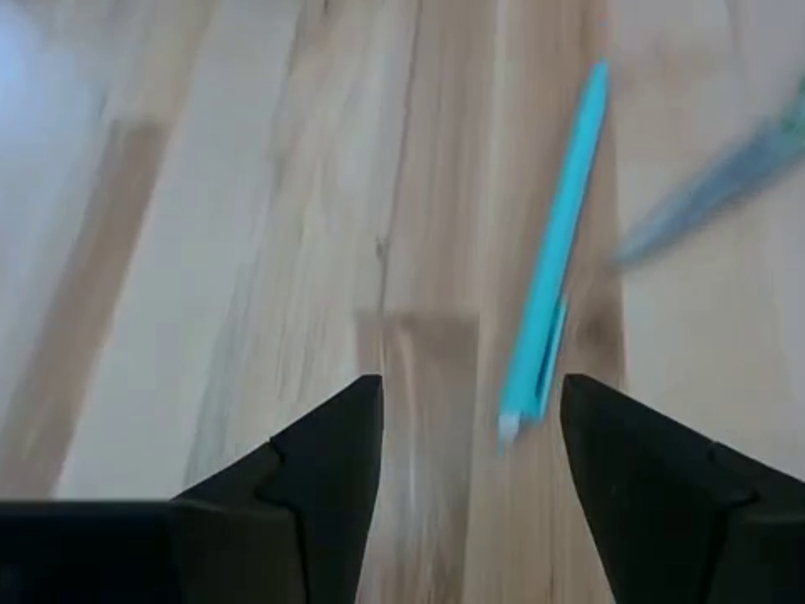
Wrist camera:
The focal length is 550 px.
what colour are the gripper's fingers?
black

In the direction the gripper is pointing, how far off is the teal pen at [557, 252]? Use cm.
7.4

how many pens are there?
there is one pen.

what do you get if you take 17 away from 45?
45 minus 17 is 28.

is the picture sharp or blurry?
a bit blurry

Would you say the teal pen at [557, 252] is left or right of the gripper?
right

